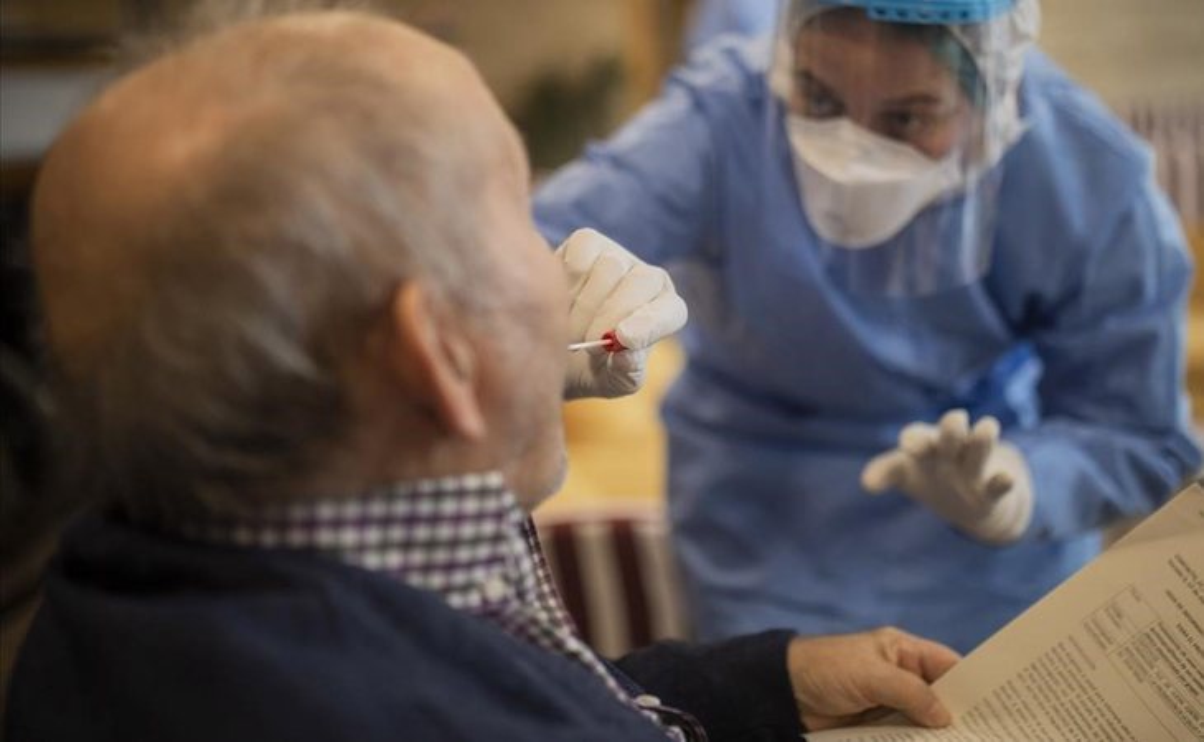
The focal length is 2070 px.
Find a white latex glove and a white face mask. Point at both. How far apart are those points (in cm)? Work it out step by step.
White latex glove: pixel (960, 475), depth ≈ 161.7 cm
White face mask: pixel (863, 180), depth ≈ 160.8 cm
Gap across the image ≈ 24.2 cm
Depth gap = 161.7 − 160.8 = 0.9 cm
Total distance = √(gap across the image² + depth gap²) = √(24.2² + 0.9²) = 24.2 cm
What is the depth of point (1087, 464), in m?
1.729
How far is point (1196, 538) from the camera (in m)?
1.284
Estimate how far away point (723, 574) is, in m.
1.908
